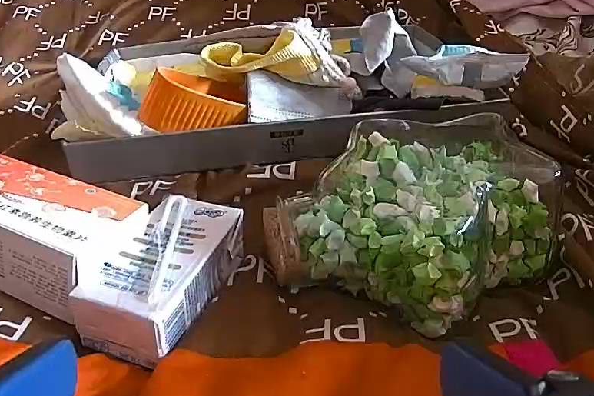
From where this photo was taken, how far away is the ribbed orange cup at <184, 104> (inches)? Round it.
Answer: 15 inches
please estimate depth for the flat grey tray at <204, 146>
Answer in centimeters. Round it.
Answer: 41 centimeters
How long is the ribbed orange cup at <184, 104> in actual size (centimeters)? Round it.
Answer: 8 centimeters
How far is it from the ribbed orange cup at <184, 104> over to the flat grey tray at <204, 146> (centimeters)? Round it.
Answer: 3 centimeters
